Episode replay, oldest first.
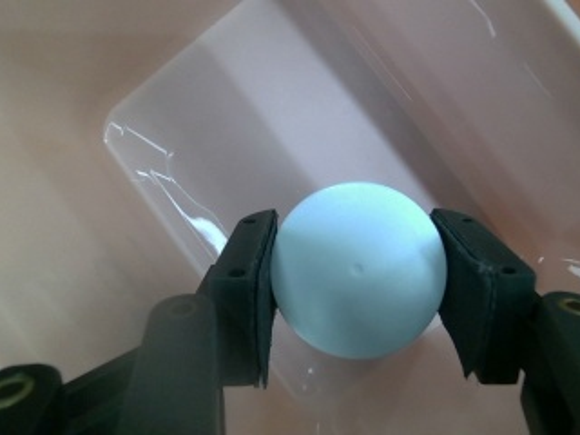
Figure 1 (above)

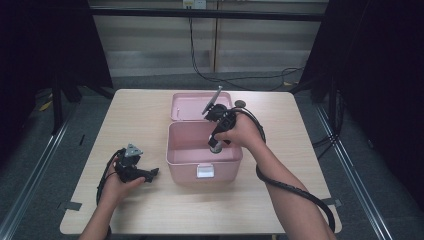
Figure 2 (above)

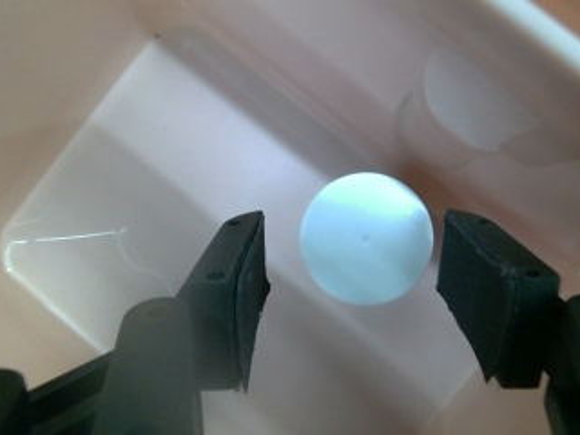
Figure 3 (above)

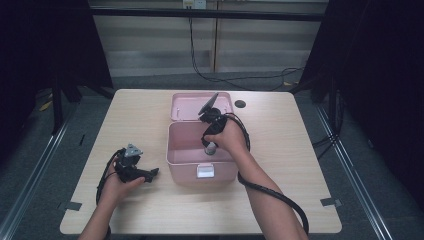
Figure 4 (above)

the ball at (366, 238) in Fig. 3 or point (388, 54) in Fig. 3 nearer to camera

ball at (366, 238) in Fig. 3

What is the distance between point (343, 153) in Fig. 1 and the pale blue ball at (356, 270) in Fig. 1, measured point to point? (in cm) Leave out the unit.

13.5

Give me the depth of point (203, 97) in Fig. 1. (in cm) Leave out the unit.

22.0

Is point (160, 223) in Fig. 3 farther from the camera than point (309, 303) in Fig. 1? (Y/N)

Y

